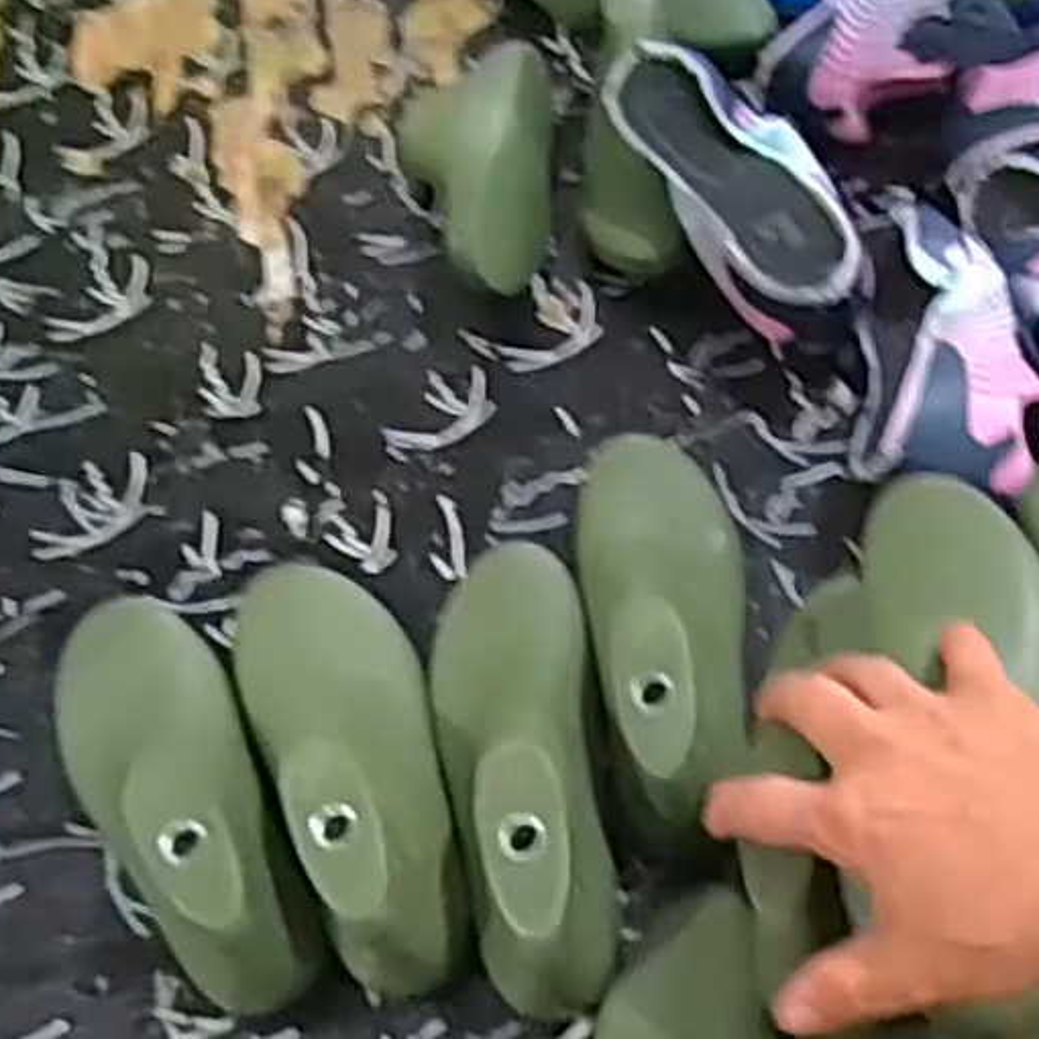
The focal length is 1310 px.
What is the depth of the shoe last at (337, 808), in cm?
54.8
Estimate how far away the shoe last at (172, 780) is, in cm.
54.1
